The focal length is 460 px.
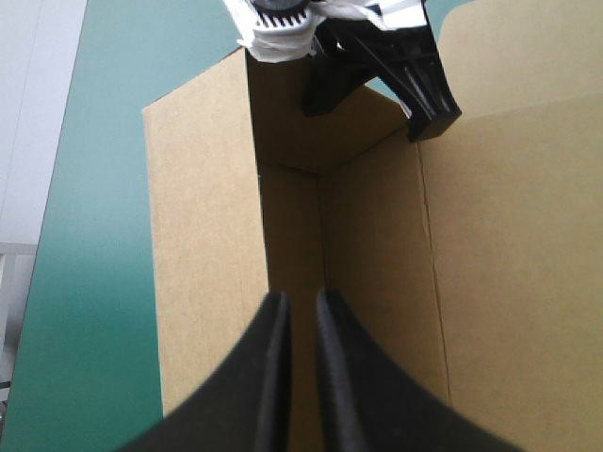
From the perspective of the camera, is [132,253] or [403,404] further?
[132,253]

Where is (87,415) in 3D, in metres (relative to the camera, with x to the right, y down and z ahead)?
(-0.249, 0.253, 0.558)

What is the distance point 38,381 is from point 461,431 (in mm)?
689

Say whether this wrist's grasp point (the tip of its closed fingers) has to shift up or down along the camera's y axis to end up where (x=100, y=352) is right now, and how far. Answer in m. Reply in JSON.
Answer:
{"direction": "down", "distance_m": 0.148}

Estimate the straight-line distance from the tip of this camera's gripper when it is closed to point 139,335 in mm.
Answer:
468

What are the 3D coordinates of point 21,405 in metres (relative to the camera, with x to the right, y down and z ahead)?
(-0.367, 0.269, 0.624)

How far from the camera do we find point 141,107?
0.590 metres

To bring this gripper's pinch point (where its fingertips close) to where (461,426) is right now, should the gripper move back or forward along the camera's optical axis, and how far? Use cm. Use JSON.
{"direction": "back", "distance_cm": 5.7}

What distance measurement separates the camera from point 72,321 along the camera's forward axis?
1.957 ft

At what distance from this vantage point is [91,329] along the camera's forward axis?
0.576 m

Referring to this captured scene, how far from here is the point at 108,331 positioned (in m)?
0.560

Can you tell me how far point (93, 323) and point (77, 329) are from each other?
0.031 meters

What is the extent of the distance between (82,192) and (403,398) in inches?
24.93

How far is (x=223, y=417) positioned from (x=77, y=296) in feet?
1.978

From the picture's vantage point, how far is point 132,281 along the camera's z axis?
553 mm

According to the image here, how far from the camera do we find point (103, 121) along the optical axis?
2.048ft

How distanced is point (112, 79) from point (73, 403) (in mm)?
414

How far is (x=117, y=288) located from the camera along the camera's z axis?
564 mm

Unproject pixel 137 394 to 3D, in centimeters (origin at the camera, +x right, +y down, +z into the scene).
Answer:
(-17.9, 21.3, 52.3)

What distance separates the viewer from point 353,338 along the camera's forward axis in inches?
3.56

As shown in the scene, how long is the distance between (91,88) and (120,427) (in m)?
0.437

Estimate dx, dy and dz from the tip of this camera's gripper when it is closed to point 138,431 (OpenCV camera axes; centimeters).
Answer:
(-17.6, 21.9, 39.5)

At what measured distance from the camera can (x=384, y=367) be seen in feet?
0.265

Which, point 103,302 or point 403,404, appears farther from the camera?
point 103,302
